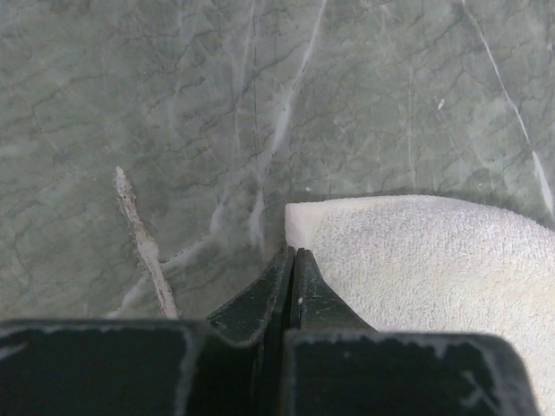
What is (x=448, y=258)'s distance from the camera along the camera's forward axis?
0.545 feet

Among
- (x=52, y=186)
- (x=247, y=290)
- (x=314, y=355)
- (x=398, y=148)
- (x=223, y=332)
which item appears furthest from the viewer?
(x=398, y=148)

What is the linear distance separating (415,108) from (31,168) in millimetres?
152

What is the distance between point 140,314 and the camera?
151mm

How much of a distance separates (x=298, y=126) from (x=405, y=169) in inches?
2.01

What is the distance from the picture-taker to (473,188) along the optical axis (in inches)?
6.81

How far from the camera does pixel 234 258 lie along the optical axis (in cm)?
15.6

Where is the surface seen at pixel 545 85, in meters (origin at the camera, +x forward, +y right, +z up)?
(0.178, 0.132, 0.060)

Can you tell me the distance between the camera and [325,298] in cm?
9.4

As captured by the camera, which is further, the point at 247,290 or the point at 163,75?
the point at 163,75

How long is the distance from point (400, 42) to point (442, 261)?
0.322 feet

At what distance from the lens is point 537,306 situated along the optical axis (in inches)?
6.93

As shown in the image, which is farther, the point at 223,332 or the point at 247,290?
the point at 247,290

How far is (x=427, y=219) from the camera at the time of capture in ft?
0.541

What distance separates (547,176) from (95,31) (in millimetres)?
208

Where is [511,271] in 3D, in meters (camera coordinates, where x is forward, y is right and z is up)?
(0.171, 0.110, -0.030)

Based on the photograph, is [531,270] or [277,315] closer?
[277,315]

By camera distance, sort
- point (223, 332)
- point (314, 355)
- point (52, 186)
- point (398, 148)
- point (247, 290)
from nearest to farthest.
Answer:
1. point (314, 355)
2. point (223, 332)
3. point (247, 290)
4. point (52, 186)
5. point (398, 148)

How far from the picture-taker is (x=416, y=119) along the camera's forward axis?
6.56 inches

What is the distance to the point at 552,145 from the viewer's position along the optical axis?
0.590 ft

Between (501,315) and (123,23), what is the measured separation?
20.3cm

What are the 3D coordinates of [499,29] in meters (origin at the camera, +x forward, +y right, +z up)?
(0.172, 0.104, 0.084)

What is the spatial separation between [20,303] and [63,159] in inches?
2.09
